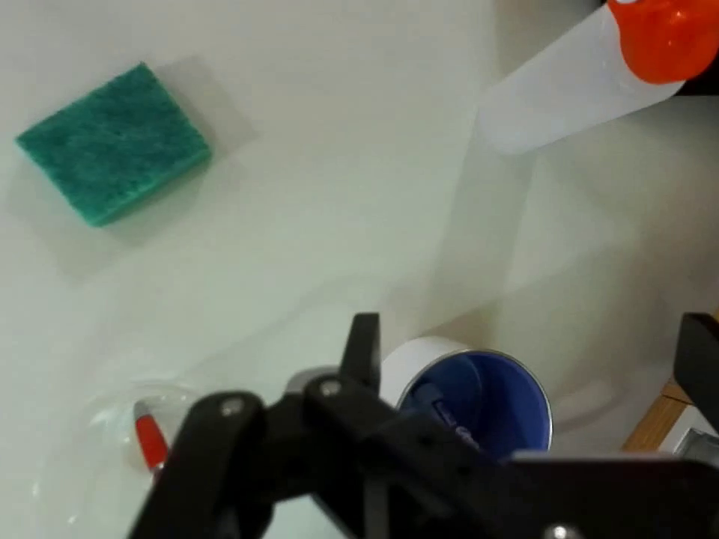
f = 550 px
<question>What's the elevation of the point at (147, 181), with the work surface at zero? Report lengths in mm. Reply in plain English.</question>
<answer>Measured up from the work surface, the point at (147, 181) is at 22 mm.</answer>
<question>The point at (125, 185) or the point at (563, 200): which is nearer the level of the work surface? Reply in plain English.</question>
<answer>The one that's lower is the point at (563, 200).</answer>
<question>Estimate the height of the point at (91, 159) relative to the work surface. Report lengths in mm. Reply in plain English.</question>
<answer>Relative to the work surface, the height of the point at (91, 159) is 22 mm.</answer>
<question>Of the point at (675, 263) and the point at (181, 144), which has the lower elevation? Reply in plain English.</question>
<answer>Of the point at (675, 263) and the point at (181, 144), the point at (675, 263) is lower.</answer>
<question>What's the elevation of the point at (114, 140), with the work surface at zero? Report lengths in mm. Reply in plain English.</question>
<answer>Measured up from the work surface, the point at (114, 140) is at 21 mm.</answer>
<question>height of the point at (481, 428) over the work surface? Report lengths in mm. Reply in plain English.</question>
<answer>Measured up from the work surface, the point at (481, 428) is at 18 mm.</answer>
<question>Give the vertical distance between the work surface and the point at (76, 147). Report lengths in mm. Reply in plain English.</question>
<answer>Relative to the work surface, the height of the point at (76, 147) is 21 mm.</answer>
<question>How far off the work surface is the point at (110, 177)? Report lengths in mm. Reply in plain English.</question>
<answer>The point at (110, 177) is 22 mm above the work surface.</answer>
